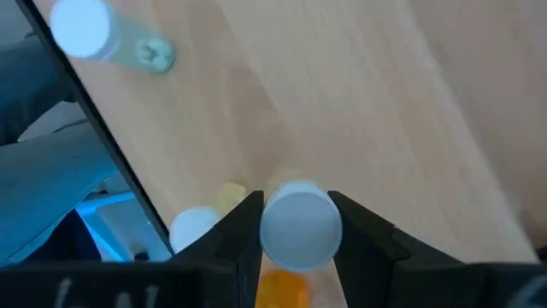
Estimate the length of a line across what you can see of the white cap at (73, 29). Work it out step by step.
Real size ≈ 2.7 cm
Opposite edges: (51, 29), (116, 29)
Size in pixels = 116 - 51 = 65 px
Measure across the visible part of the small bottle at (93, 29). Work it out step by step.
Real size ≈ 6.4 cm
Opposite edges: (50, 21), (170, 44)
Size in pixels = sqrt((170 - 50)^2 + (44 - 21)^2) = 122 px
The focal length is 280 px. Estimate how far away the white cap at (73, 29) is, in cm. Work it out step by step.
Distance = focal length * real size / size in pixels = 280 * 2.7 / 65 = 11.6 cm
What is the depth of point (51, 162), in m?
0.476
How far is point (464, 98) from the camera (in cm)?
19.6
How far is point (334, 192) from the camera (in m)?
0.105
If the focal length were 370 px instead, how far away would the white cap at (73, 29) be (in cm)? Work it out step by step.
Distance = focal length * real size / size in pixels = 370 * 2.7 / 65 = 15.4 cm
